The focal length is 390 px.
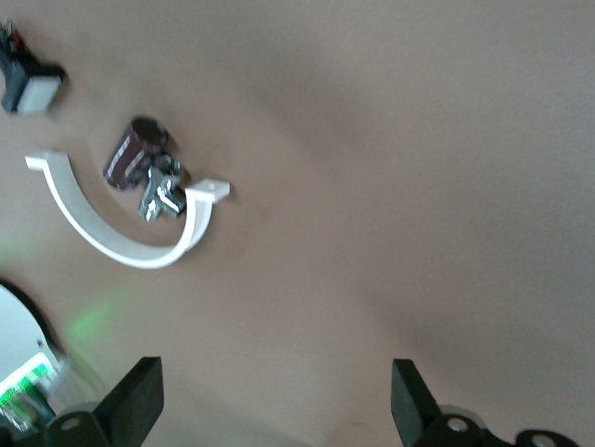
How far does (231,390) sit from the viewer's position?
0.435 meters

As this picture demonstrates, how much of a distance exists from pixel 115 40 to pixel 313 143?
0.167 meters

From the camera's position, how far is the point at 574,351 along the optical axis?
269 millimetres

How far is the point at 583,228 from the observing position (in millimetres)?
232

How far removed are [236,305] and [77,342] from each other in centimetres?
28.1

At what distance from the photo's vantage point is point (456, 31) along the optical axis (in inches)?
8.37

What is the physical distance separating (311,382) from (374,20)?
1.037ft

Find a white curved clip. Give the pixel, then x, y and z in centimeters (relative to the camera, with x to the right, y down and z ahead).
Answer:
(134, 252), at (-15.4, 2.7, 36.8)

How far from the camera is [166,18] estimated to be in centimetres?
26.9

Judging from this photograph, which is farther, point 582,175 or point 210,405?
point 210,405

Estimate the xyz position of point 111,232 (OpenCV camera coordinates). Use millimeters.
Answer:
(-182, 8, 380)

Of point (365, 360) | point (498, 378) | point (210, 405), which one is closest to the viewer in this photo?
point (498, 378)

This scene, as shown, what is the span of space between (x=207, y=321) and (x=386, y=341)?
181 mm

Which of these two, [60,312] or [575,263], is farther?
[60,312]

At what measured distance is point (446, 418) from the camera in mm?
108

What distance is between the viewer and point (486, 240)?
0.842 ft

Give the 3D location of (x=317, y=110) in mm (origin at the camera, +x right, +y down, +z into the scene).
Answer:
(13, -75, 259)

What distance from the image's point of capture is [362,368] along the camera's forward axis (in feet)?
1.146
